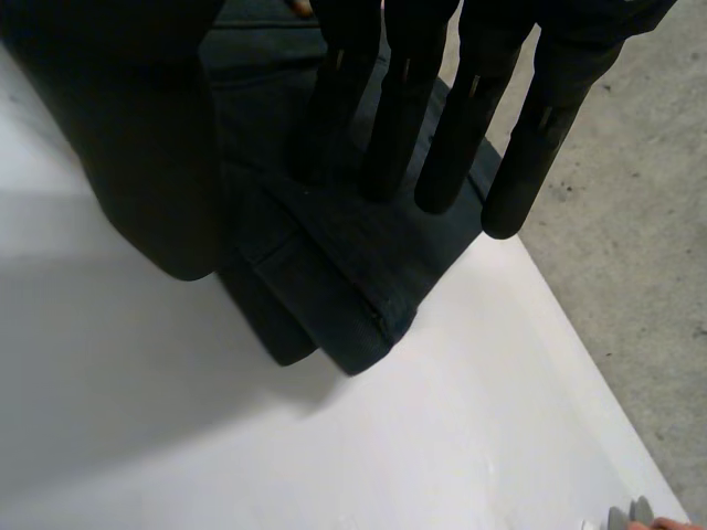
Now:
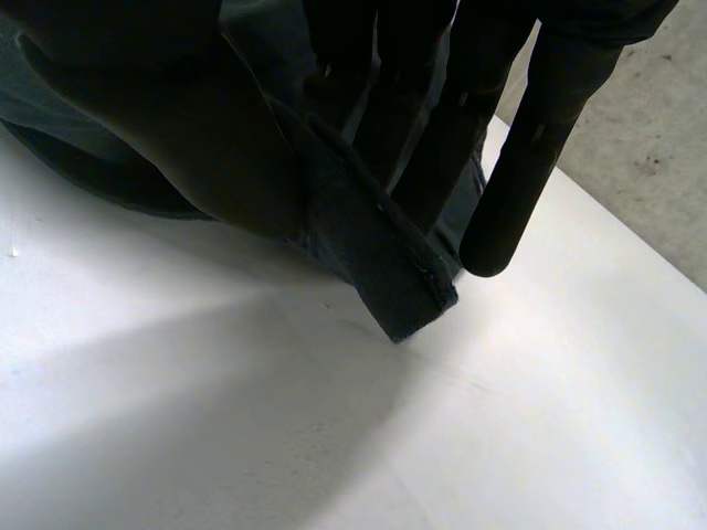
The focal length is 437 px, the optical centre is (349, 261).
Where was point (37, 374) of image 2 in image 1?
out of view
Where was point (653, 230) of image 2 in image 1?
[547, 257]
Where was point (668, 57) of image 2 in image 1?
[608, 87]
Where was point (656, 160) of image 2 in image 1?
[569, 188]
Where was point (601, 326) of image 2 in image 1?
[451, 308]
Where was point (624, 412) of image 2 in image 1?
[434, 400]
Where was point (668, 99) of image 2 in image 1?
[596, 130]
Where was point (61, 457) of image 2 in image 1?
out of view
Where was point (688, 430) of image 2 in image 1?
[503, 442]
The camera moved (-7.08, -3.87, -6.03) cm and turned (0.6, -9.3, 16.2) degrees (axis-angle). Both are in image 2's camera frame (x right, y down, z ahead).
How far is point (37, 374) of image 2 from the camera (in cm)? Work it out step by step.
Match in image 1: out of view, so can't triangulate
Depth ~ 12.0 cm
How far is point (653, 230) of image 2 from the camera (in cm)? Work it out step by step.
Match in image 1: (547, 257)
Lens distortion: small
Corrected for the turn = (547, 257) rotated by (-0.6, 9.3, -16.2) degrees = (629, 191)
Parallax in y = 191 - 230 = -39 px
Pixels from centre = 191 - 261 = -70 px
Depth = (focal length * move down - pixels from centre * move ahead) / parallax = (437 * (-3.87) - (-70) * (-6.03)) / (-39) = (-1691.19 - 422.1) / (-39) = -2113.29 / (-39) = 54.2 cm
